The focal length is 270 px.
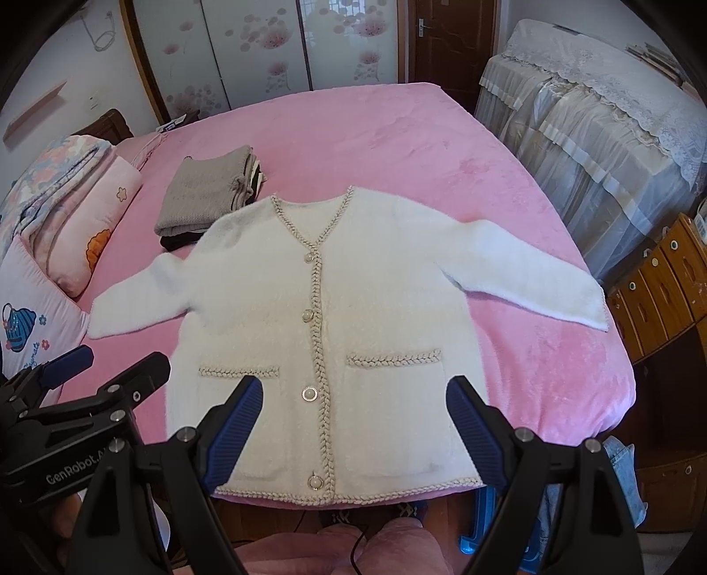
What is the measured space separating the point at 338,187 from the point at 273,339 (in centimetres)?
41.6

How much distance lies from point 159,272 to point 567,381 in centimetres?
86.5

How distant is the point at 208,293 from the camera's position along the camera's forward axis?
1.596ft

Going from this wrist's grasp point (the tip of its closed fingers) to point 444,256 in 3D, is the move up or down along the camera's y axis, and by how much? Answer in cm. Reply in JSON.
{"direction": "up", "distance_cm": 12.7}

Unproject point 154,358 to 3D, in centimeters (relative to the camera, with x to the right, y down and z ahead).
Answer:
(-10.7, 2.9, 11.6)

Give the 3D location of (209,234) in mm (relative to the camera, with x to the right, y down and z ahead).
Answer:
(-333, -160, 548)

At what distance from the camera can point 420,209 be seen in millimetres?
561

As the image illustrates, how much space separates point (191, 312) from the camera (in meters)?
0.473

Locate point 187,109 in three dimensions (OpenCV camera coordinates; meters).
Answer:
(-1.415, -1.655, 1.522)

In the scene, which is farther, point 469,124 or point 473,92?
point 473,92

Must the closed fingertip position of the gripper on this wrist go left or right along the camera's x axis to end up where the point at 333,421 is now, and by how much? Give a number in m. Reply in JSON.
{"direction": "left", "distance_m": 0.030}

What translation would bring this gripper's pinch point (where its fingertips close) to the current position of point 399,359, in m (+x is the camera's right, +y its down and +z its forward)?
(0.066, 0.046, 0.265)

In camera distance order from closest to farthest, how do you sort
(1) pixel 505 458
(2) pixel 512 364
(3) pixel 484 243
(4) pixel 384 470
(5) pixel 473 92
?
1. (1) pixel 505 458
2. (4) pixel 384 470
3. (2) pixel 512 364
4. (3) pixel 484 243
5. (5) pixel 473 92

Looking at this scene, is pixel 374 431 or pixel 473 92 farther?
pixel 473 92

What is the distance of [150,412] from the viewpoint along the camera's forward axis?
37.2 centimetres

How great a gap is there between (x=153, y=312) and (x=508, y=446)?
25.17 inches

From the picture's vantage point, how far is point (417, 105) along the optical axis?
3.071 ft

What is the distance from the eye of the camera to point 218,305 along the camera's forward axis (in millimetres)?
471

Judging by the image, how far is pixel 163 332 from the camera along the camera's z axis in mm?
461

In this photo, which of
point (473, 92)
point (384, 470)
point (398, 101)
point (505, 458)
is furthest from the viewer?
point (473, 92)

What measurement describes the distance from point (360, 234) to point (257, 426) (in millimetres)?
399

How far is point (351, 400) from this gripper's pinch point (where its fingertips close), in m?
0.262

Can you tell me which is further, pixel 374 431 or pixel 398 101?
pixel 398 101

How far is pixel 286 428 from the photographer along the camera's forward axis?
0.357 metres

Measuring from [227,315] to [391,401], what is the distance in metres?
0.322

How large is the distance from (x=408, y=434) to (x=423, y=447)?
31 mm

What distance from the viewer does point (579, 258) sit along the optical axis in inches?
19.22
